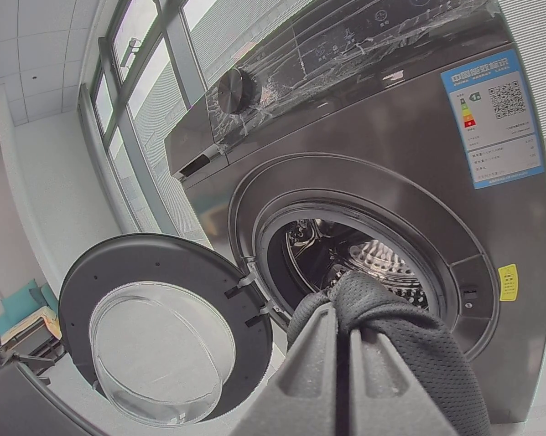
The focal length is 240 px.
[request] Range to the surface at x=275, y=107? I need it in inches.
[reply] 10.0
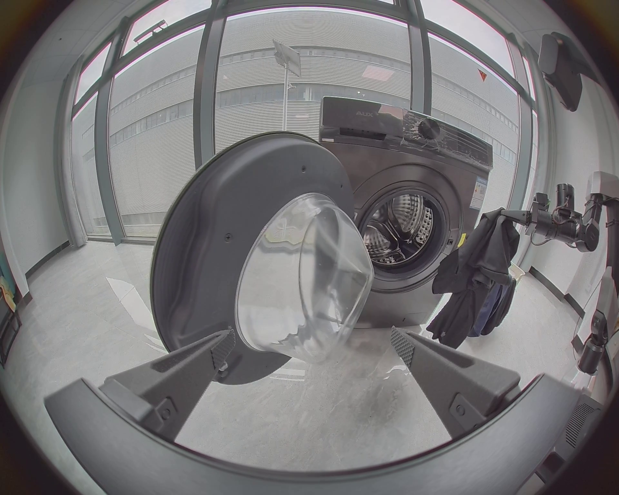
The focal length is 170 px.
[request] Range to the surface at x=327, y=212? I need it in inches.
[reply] 9.9
